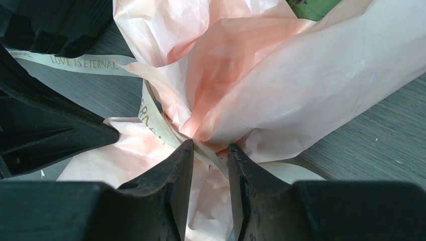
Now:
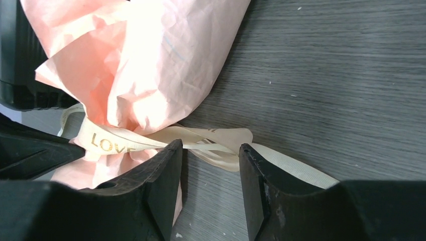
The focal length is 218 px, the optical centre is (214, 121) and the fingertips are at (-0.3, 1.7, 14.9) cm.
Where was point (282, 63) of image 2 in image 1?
[400, 127]
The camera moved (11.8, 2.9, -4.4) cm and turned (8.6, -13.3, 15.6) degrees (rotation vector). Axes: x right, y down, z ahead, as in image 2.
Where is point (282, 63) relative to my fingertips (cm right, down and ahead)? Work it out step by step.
In image 1: (400, 127)
Lens distortion: small
Corrected for the turn = (400, 127) rotated by (-8.6, 13.3, -15.6) degrees = (508, 93)
Parallax in x = 508 - 282 = 226 px
Pixels from centre = 508 - 214 = 294 px
Depth = (focal length × move right - pixels from centre × move ahead) / parallax = (218 × 11.8 - 294 × (-4.4)) / 226 = (2572.4 - (-1293.6)) / 226 = 3866 / 226 = 17.1 cm
Right of the camera = (x - centre x) × depth / focal length = (282 - 214) × 17.1 / 218 = 5.3 cm
Down from the camera = (y - centre y) × depth / focal length = (63 - 121) × 17.1 / 218 = -4.5 cm
From the fingertips = (right, down, depth) - fingertips = (5.3, -4.5, 17.1) - (-0.3, 1.7, 14.9) = (5.6, -6.2, 2.2) cm
Would the fingertips close on that exact spot? no
